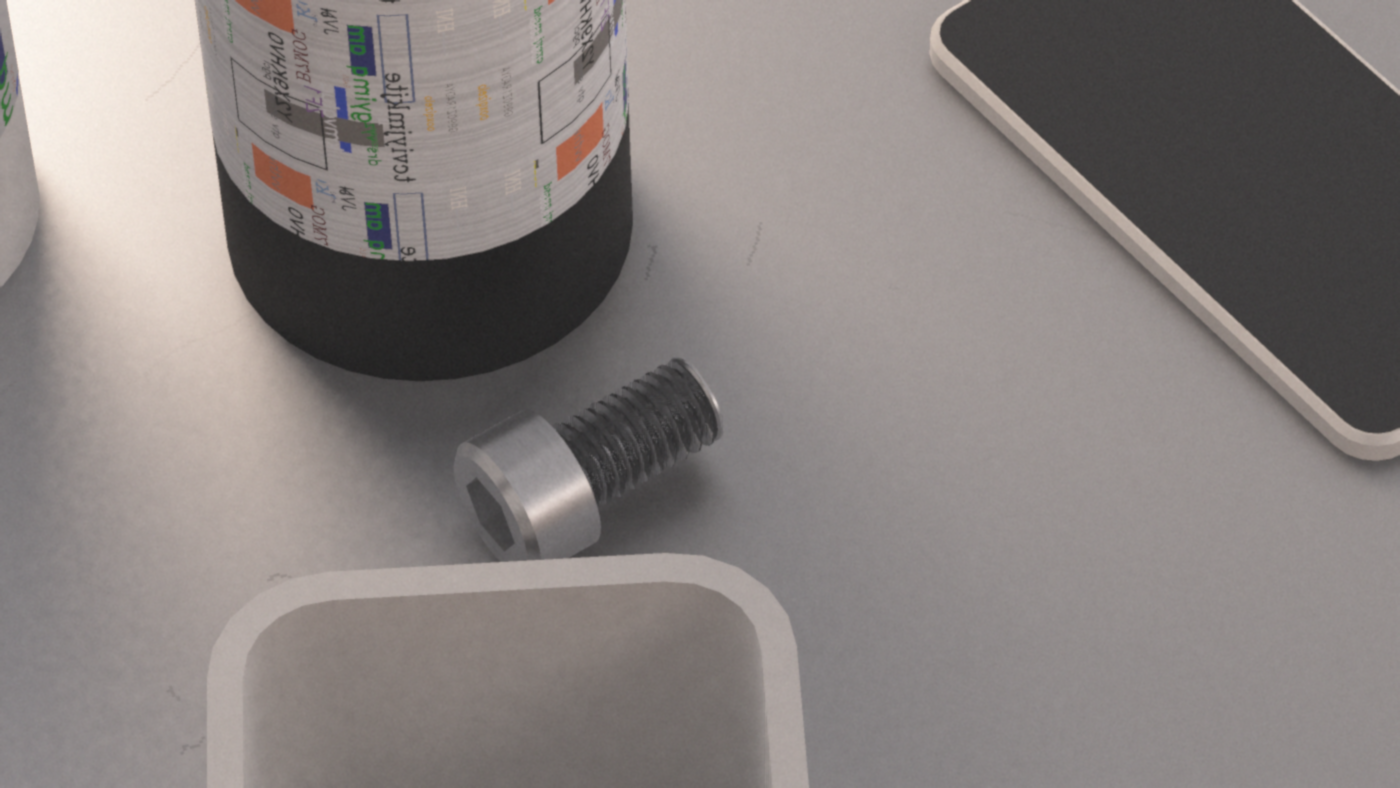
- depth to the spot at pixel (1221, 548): 1091 mm
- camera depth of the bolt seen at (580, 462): 1078 mm
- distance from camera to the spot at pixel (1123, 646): 1076 mm
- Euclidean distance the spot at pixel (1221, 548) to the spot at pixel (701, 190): 145 mm
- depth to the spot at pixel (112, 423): 1116 mm
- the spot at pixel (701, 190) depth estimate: 1153 mm
